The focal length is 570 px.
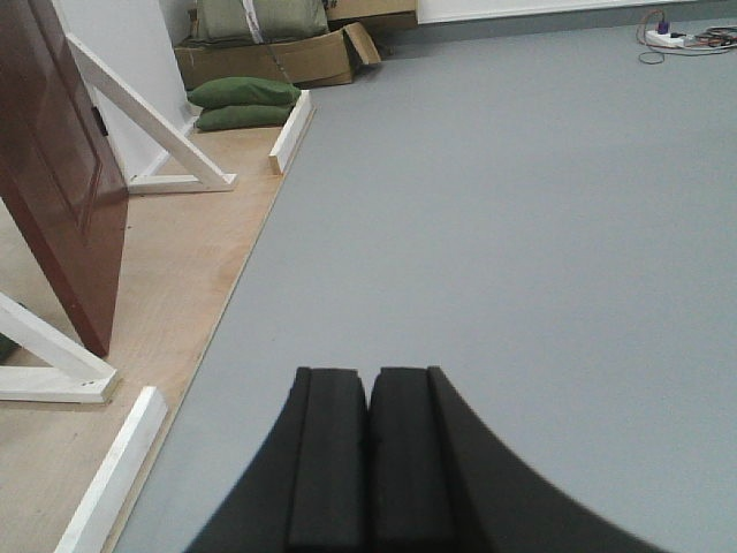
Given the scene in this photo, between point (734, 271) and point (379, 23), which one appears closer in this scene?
point (734, 271)

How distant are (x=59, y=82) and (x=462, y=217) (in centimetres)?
124.5

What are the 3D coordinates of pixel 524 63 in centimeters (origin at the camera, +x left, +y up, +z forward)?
(-78.3, 95.6, 284.6)

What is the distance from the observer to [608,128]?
85.59 inches

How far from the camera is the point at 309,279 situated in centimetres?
163.1

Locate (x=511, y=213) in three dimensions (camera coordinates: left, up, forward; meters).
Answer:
(-0.453, 0.133, 1.784)

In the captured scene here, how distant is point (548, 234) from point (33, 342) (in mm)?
1354

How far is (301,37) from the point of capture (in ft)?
9.025

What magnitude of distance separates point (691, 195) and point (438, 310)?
2.998ft

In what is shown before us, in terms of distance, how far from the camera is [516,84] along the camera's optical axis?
265.0 centimetres

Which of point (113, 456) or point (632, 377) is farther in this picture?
point (632, 377)

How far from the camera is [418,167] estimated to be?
2.108m

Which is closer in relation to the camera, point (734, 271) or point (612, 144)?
point (734, 271)

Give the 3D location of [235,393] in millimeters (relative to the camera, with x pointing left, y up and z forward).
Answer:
(301, -315, 1308)

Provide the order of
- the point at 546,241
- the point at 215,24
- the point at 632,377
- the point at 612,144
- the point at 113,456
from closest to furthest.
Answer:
the point at 113,456
the point at 632,377
the point at 546,241
the point at 612,144
the point at 215,24

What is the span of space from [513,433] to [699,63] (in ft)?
7.347

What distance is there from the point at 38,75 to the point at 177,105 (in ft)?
3.611

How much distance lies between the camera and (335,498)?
95mm

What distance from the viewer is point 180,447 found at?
1206mm

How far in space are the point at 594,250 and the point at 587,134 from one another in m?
0.753

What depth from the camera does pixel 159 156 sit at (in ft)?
7.712

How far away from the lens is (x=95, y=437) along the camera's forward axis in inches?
48.88

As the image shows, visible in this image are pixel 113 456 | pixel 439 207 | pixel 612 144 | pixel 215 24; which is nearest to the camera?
pixel 113 456
